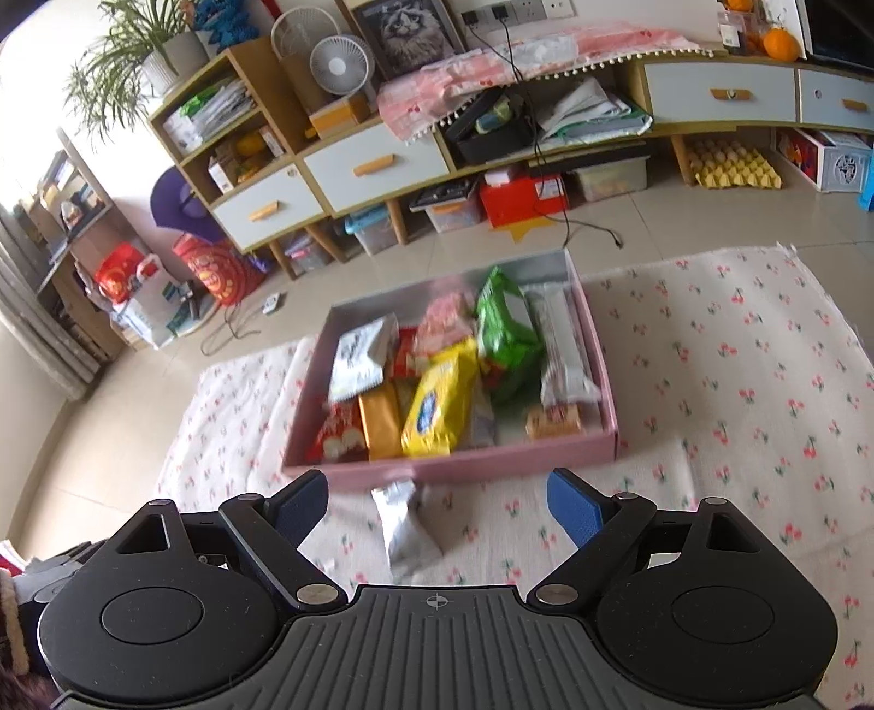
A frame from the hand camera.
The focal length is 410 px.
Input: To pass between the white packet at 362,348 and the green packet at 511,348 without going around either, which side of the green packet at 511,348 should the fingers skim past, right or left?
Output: Left
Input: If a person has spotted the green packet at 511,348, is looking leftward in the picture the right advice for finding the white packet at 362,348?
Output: Yes
